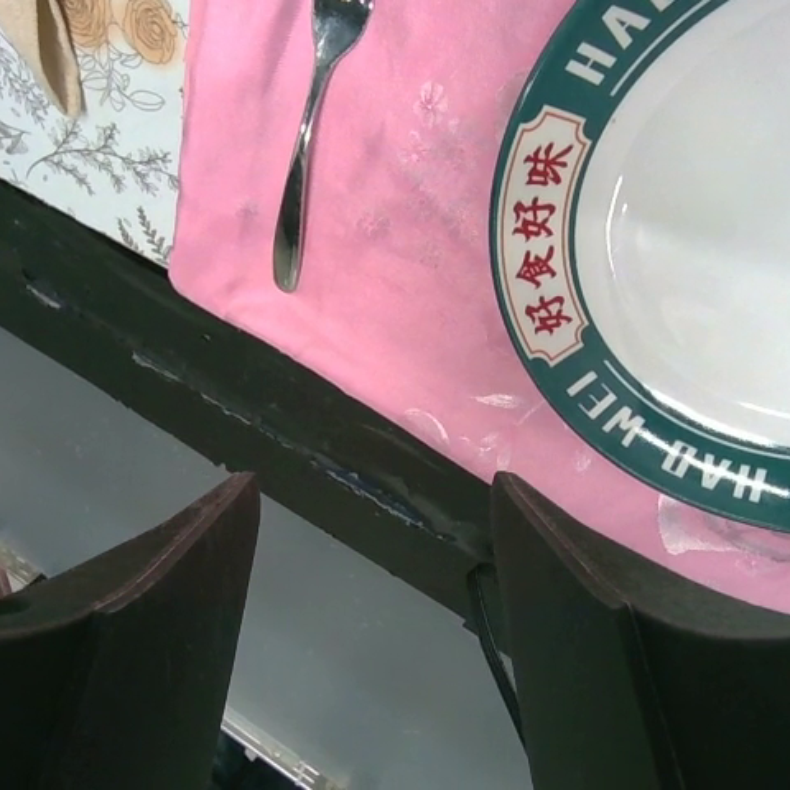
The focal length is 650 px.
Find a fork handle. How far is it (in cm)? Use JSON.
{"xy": [297, 190], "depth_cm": 26.7}
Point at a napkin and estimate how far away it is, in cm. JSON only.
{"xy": [33, 25], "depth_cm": 27.6}
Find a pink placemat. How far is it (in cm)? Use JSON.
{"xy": [390, 316], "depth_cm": 28.3}
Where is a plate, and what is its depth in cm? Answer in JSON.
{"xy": [698, 193], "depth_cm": 19.8}
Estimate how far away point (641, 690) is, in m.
0.064
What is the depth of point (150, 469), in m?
0.472
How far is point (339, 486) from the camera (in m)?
0.370
